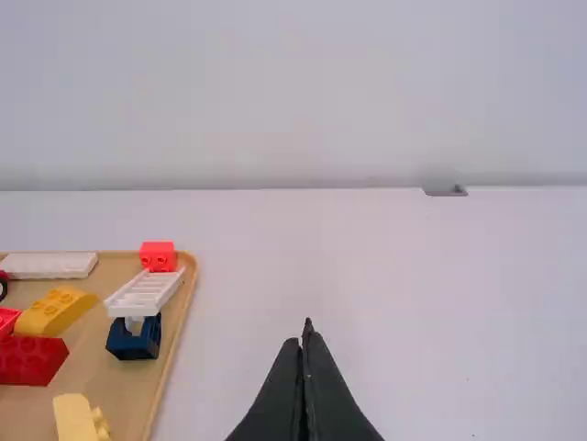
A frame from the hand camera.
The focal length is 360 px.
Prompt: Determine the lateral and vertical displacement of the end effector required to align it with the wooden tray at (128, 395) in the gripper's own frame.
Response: The gripper should go 13.5 centimeters to the left and 16.8 centimeters down.

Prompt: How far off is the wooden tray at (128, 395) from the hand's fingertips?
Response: Close to 24.6 centimeters.

